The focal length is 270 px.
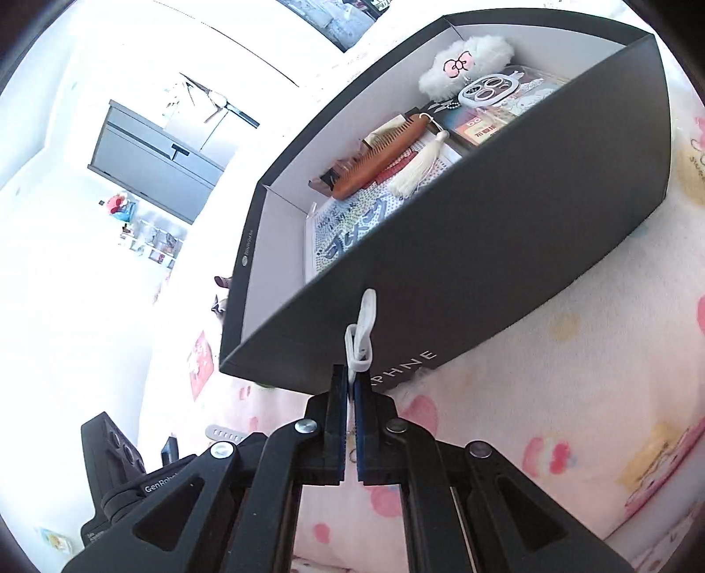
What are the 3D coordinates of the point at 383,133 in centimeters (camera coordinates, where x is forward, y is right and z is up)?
(22.5, 3.4, 16.2)

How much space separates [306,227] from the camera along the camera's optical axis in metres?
0.289

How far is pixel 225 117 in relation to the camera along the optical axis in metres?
1.507

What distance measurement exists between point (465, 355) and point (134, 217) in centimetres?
306.9

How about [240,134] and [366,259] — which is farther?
[240,134]

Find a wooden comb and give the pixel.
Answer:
(379, 151)

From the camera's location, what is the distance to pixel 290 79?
1328 mm

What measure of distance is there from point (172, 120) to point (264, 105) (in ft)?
2.623

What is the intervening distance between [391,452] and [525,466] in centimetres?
7.4

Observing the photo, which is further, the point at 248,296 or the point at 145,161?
the point at 145,161

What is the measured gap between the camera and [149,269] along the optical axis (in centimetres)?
208.4

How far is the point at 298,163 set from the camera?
0.271m

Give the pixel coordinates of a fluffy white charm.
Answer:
(467, 60)

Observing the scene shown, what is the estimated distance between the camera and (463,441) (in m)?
0.110

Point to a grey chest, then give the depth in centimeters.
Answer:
[154, 162], 191.7 centimeters

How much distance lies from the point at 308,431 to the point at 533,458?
0.322ft

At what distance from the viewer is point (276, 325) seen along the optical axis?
113mm

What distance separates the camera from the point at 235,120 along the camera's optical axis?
154.6 cm

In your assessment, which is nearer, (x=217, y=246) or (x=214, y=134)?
(x=217, y=246)

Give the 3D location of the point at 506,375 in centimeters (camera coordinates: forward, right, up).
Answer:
(10.9, 7.5, -3.5)

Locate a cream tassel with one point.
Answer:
[421, 170]

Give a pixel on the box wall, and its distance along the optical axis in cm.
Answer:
[506,246], 8.4 cm
